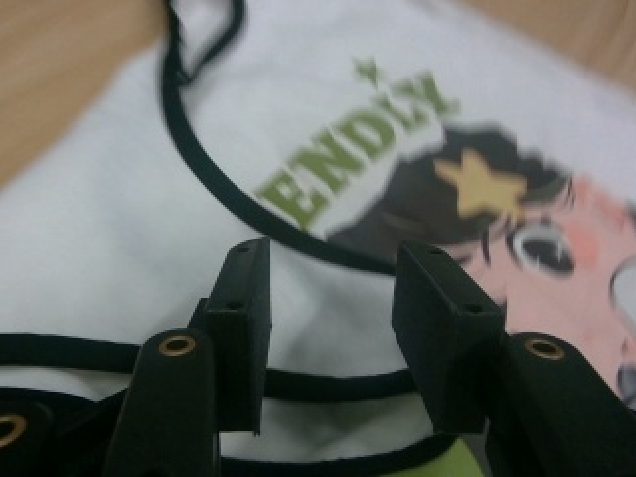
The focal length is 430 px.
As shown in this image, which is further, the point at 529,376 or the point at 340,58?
the point at 340,58

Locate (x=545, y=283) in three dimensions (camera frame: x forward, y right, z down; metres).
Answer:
(0.158, 0.080, 0.016)

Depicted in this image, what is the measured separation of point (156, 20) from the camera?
0.222m

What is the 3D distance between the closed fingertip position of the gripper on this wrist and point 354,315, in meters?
0.031

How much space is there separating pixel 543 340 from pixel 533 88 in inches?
7.58

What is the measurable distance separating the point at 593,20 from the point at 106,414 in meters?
0.340

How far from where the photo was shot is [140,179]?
0.149 metres

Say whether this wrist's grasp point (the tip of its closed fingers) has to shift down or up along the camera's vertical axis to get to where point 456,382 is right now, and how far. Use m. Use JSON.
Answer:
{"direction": "down", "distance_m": 0.017}

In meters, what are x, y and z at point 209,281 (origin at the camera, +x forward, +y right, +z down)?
(0.135, -0.034, 0.014)

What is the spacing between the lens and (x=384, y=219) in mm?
163

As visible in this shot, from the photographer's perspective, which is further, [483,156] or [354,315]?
[483,156]

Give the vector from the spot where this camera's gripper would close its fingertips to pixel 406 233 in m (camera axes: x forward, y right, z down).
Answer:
(0.047, 0.030, -0.009)

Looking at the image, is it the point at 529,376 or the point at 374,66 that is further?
the point at 374,66

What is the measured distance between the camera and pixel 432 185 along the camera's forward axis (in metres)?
0.177

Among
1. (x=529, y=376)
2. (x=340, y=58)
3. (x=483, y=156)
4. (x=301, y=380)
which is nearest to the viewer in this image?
(x=529, y=376)

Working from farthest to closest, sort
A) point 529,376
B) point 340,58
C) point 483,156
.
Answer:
point 340,58 > point 483,156 > point 529,376

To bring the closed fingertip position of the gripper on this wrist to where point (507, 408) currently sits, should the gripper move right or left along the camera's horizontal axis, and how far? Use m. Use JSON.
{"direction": "right", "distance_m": 0.025}

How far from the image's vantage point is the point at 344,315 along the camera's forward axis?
0.138 meters

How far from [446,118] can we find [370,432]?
14.4 centimetres

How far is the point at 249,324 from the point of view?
2.80 inches

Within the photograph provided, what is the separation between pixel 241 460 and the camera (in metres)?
0.106

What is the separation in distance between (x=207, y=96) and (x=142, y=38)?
2.48 inches

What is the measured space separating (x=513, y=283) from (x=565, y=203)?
0.051m

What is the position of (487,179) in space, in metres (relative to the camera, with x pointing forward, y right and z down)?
(0.183, 0.070, -0.024)

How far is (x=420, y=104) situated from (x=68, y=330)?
0.565 ft

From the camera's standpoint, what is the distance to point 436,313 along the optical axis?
8.0 cm

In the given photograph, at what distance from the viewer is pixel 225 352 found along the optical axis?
0.071 meters
